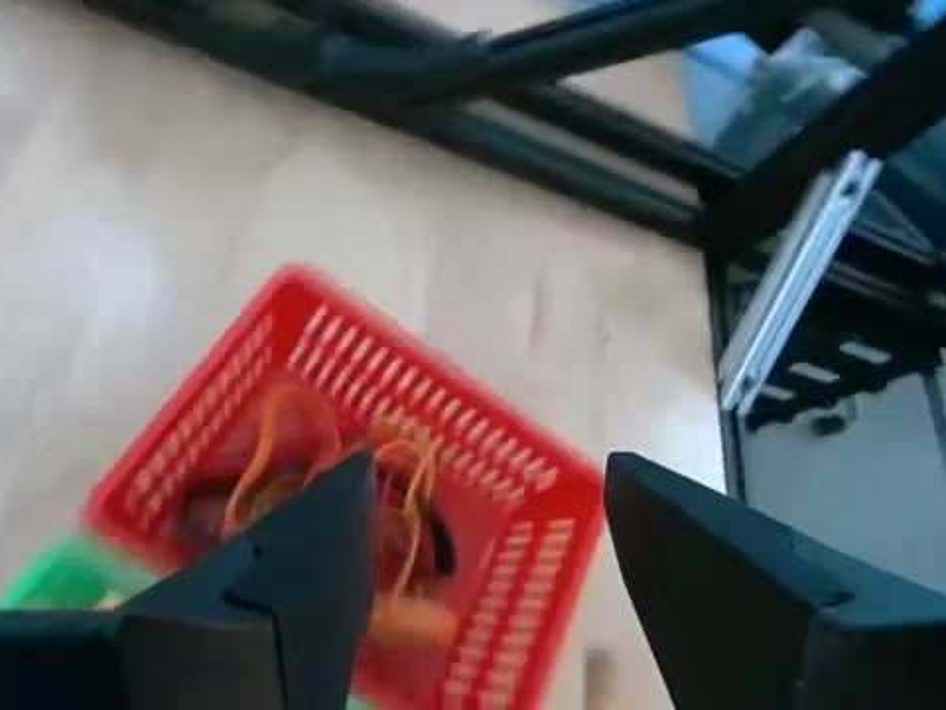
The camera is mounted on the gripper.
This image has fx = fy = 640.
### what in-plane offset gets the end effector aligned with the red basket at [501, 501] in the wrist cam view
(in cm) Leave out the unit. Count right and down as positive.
[+1.6, +8.6]

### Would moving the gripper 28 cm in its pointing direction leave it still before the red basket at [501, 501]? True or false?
False

